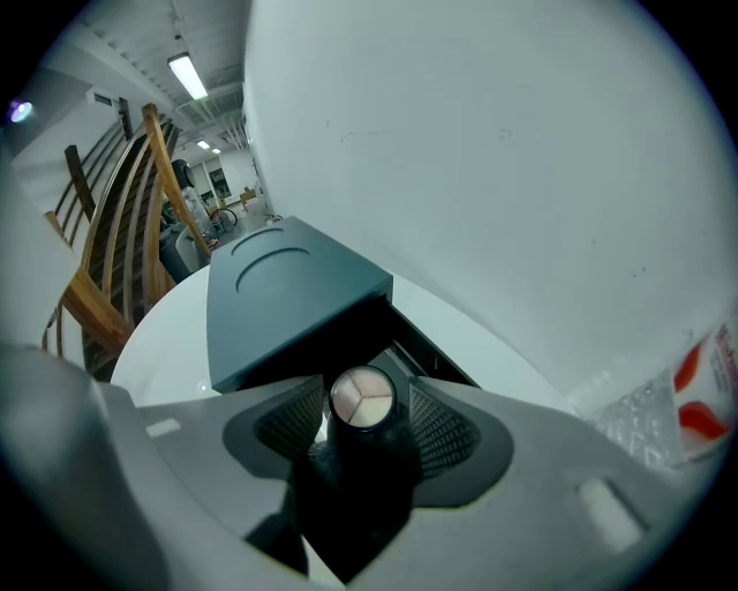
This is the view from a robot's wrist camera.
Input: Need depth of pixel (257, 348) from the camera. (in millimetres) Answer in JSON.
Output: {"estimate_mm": 101}
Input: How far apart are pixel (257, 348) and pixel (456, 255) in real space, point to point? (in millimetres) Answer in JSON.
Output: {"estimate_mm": 192}
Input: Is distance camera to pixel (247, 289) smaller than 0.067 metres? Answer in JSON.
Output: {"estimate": false}
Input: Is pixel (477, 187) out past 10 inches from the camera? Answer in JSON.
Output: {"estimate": false}
